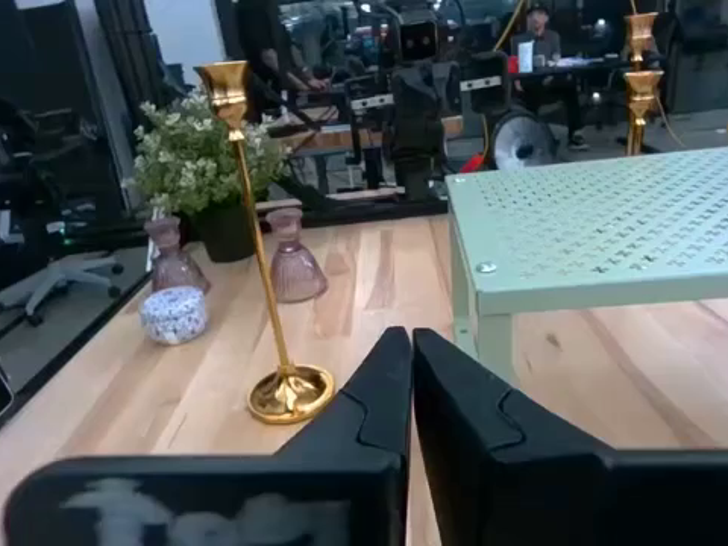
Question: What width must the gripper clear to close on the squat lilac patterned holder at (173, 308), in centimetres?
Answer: 5.9cm

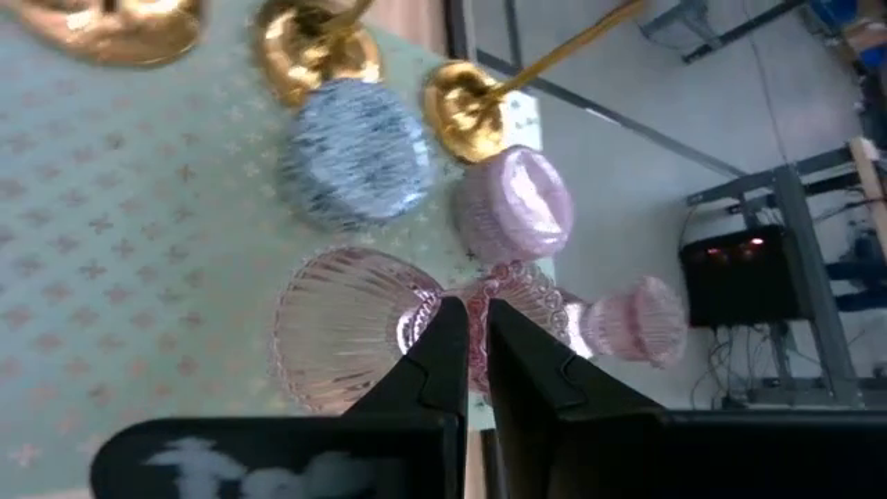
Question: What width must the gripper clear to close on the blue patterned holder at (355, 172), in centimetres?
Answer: 6.2cm

